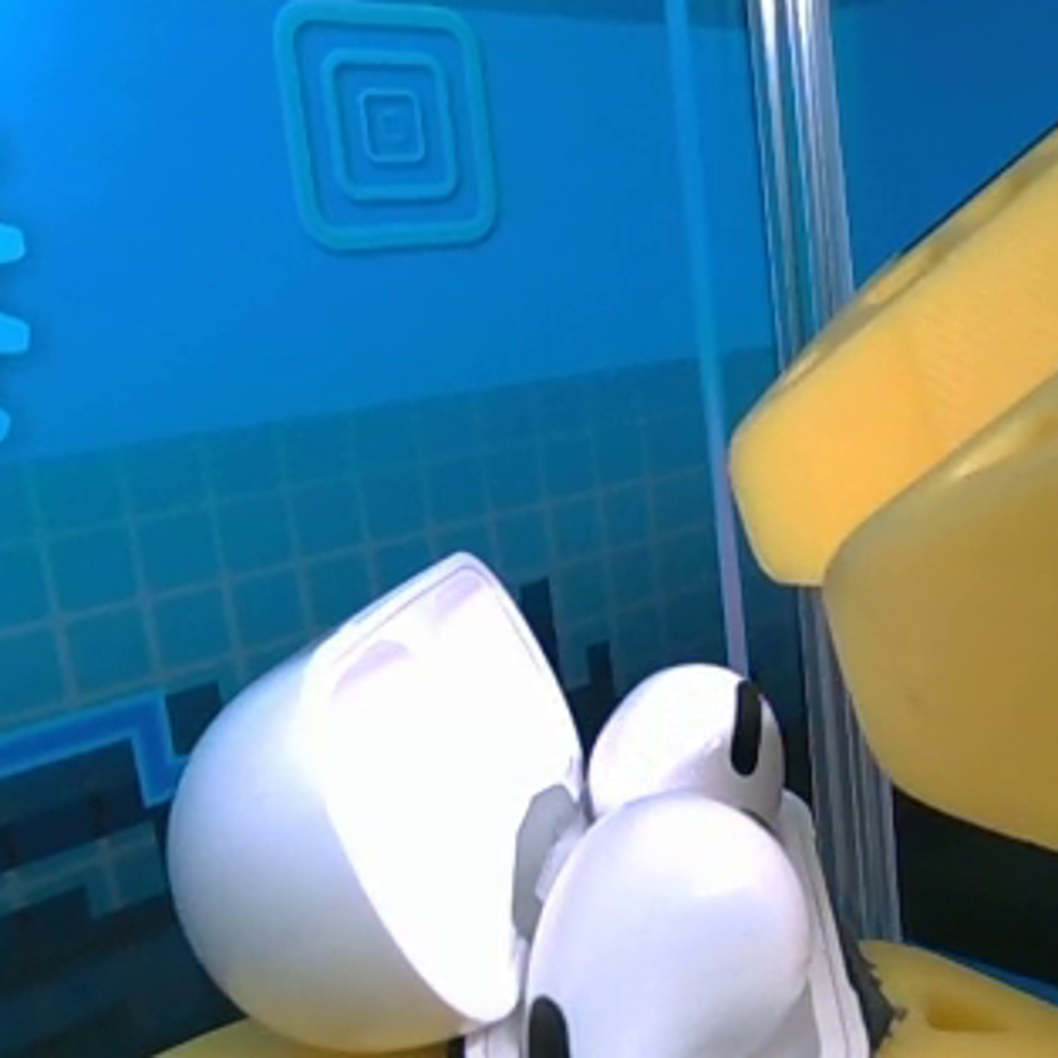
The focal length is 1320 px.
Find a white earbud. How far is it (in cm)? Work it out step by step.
Pixel: (668, 951)
Endpoints: (536, 938), (805, 959)
Size in pixels = √((805 - 536)² + (959 - 938)²) = 270 px
True size ≈ 1.4 cm
Distance from the camera = focal length · true size / size in pixels = 1320 · 1.4 / 270 = 6.8 cm
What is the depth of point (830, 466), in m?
0.121
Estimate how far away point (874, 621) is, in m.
0.076
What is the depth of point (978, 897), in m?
0.851
